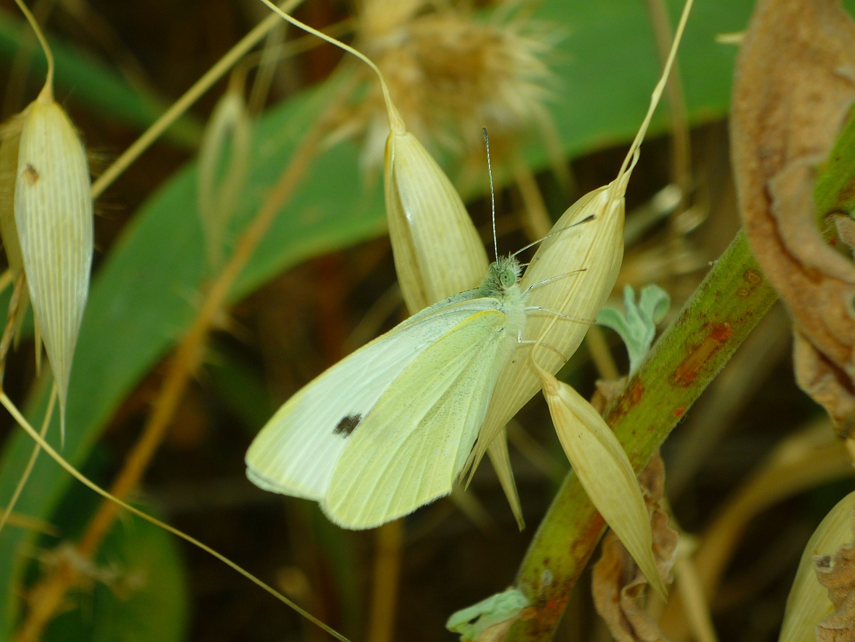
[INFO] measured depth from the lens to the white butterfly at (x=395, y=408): 11.5 cm
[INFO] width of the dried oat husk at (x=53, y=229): 0.6 cm
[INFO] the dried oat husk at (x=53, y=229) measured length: 2.7 cm
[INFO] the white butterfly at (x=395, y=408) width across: 1.6 cm
